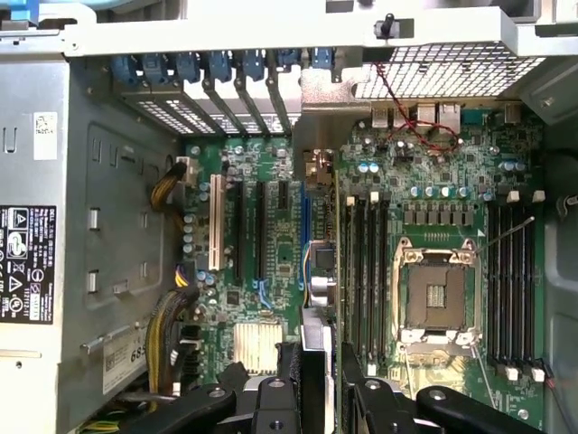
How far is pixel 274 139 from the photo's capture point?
332 mm

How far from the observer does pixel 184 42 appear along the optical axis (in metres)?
0.182

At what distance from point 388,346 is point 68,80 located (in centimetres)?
30.7

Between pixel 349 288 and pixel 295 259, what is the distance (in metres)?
0.055

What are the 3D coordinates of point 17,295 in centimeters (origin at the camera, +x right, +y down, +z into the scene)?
(-14.7, 4.0, 19.1)

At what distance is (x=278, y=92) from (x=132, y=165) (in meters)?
0.121

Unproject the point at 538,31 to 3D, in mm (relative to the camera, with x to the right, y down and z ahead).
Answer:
(130, -98, 182)

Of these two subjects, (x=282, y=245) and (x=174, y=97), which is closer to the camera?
(x=174, y=97)

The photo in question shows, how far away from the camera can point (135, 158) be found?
265mm

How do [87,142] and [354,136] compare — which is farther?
[354,136]

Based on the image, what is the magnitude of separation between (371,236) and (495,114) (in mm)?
150

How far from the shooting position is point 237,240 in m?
0.330

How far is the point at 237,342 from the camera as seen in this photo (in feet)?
1.063

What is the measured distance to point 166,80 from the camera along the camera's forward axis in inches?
8.74

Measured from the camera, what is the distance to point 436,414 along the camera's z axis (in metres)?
0.086

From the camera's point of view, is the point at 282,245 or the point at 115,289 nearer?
the point at 115,289

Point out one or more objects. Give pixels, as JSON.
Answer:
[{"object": "gpu", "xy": [321, 289]}]

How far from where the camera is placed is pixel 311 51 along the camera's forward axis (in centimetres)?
20.9
